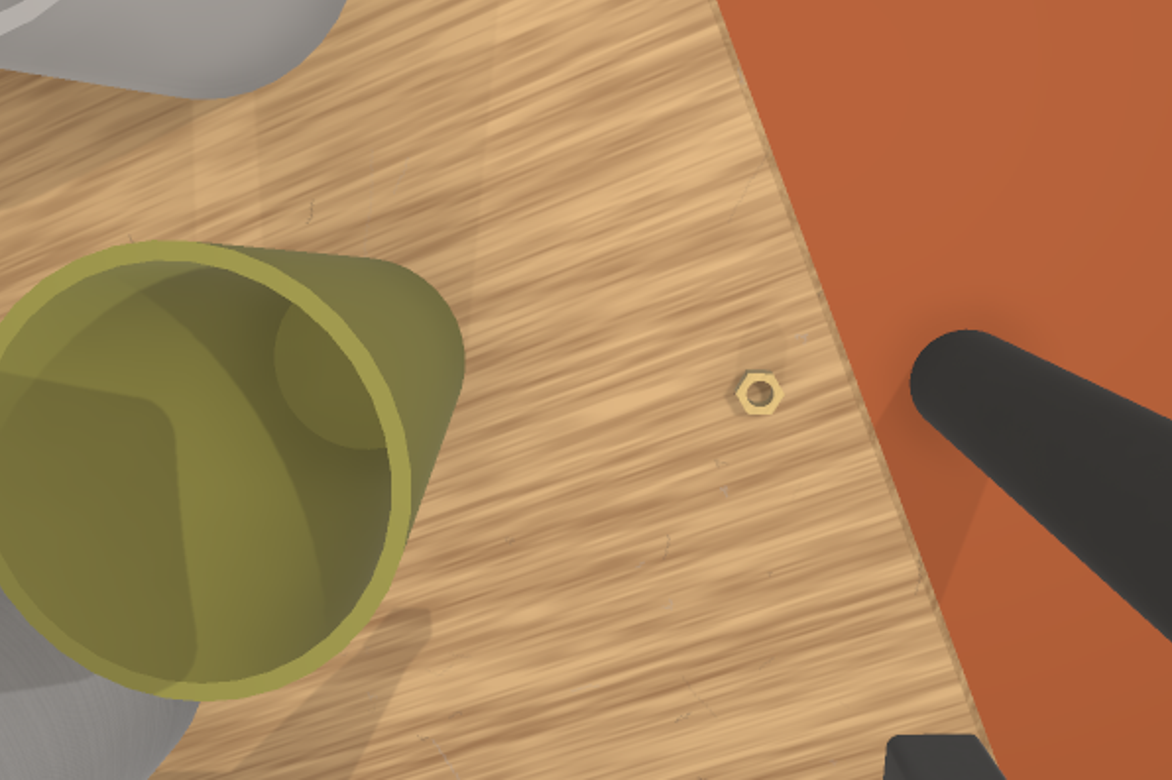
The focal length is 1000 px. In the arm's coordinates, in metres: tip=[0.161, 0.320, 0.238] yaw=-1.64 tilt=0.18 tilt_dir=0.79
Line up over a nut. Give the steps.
Nut: at (765, 403)
Going straight down, the gripper lands at: (563, 387)
Error right in the image ≈ 0.048 m
Error up in the image ≈ -0.002 m
Image right, in the arm's axes = (cos(yaw), sin(yaw)) = (cos(-1.64), sin(-1.64)) = (-0.069, -0.998)
Image up, in the arm's axes = (-sin(yaw), cos(yaw)) = (0.998, -0.069)
Move = error right · image right + error up · image up = 0.048 · (-0.069, -0.998) + (-0.002) · (0.998, -0.069) = (-0.005, -0.048) m
New position = tip + move = (0.161, 0.320) + (-0.005, -0.048) = (0.156, 0.272) m
Length of the move = √((-0.005)² + (-0.048)²) = 0.048 m
Already lined up (within 0.02 m)? 0.048 ≥ 0.02, so no
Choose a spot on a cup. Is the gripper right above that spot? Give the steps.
Cup: at (207, 456)
Going straight down, the gripper lands at: (563, 387)
Error right in the image ≈ -0.072 m
Error up in the image ≈ -0.007 m
Image right, in the arm's axes = (cos(yaw), sin(yaw)) = (cos(-1.64), sin(-1.64)) = (-0.069, -0.998)
Image up, in the arm's axes = (-sin(yaw), cos(yaw)) = (0.998, -0.069)
Move = error right · image right + error up · image up = -0.072 · (-0.069, -0.998) + (-0.007) · (0.998, -0.069) = (-0.002, 0.072) m
New position = tip + move = (0.161, 0.320) + (-0.002, 0.072) = (0.159, 0.392) m
Length of the move = √((-0.002)² + 0.072²) = 0.072 m
Lined up (within 0.02 m)? 0.072 ≥ 0.02, so no
